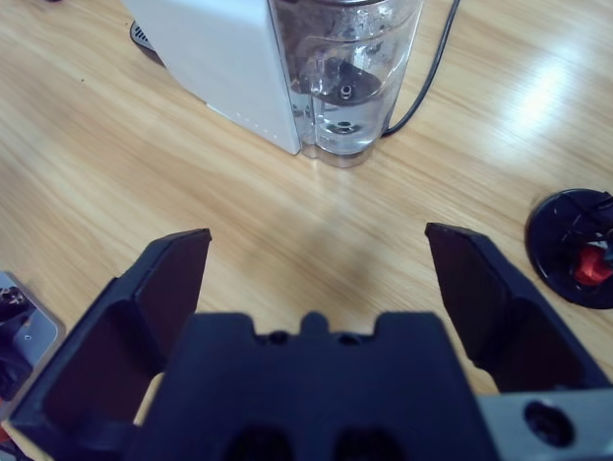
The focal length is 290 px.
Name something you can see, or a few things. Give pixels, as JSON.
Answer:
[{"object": "clear water tank", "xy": [345, 74]}]

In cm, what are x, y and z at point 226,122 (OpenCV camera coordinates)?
(-8.9, -12.0, 33.3)

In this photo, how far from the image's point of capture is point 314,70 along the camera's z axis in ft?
0.638

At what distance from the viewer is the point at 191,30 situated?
22.8 cm

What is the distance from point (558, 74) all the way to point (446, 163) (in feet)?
0.562

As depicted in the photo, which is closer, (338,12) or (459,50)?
(338,12)

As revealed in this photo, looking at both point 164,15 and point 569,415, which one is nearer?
point 569,415

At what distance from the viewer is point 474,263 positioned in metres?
0.086

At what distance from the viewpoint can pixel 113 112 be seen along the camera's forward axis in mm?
352

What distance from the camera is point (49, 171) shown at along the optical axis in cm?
33.5

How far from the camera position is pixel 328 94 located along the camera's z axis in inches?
8.30

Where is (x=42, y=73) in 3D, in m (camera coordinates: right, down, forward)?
(-0.344, -0.205, 0.385)

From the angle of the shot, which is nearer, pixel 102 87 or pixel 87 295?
pixel 87 295

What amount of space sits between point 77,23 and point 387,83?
459 mm

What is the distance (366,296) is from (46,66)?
1.637ft

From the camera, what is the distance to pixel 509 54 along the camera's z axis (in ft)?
1.071

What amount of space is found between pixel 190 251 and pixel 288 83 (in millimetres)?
164

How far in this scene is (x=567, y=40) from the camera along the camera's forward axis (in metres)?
0.326
